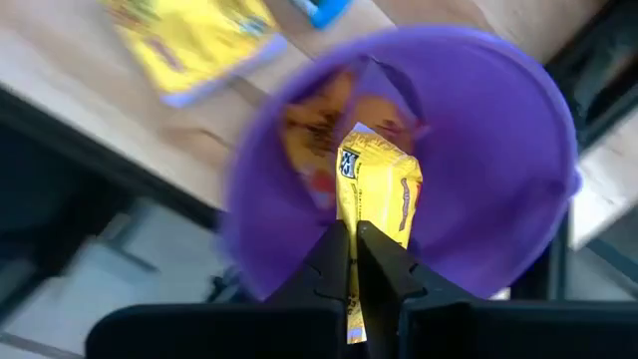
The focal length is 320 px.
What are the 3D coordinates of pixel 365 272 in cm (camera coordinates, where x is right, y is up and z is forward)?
(1.0, -2.4, 8.5)

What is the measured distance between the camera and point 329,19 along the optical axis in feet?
0.64

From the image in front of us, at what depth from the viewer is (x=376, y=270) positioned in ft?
0.24

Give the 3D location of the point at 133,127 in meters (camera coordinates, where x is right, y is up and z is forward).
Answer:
(-0.127, 0.035, 0.211)

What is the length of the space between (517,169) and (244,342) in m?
0.15

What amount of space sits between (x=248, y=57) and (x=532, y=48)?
19.2 centimetres

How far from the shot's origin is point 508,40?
217 mm

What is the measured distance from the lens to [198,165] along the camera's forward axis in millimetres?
230

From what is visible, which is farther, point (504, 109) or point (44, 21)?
point (44, 21)

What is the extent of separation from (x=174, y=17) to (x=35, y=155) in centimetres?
21.0

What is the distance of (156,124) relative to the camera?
213mm

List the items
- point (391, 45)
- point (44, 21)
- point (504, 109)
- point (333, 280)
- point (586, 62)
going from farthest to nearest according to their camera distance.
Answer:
point (586, 62)
point (44, 21)
point (504, 109)
point (391, 45)
point (333, 280)

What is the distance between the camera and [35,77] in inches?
7.51

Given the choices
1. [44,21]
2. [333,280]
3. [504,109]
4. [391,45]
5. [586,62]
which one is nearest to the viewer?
[333,280]

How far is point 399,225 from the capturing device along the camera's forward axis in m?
0.12

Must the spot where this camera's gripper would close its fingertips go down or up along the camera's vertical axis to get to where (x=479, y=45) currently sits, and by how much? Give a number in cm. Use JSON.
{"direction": "up", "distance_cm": 6.2}

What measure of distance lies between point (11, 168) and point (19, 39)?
0.550ft

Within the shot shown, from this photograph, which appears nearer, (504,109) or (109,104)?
(504,109)

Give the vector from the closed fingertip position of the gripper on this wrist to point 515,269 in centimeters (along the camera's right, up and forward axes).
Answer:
(7.7, -2.3, 3.9)

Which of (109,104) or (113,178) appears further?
(113,178)

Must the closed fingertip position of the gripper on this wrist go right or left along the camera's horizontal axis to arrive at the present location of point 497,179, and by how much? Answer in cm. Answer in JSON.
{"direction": "right", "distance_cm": 7.2}

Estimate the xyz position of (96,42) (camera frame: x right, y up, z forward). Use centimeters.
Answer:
(-13.4, 8.0, 18.7)

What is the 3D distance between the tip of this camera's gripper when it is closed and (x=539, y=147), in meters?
0.09

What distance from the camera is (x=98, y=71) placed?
194 millimetres

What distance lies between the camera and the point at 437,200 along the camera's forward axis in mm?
172

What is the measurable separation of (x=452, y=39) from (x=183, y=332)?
0.11m

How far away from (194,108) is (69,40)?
75 millimetres
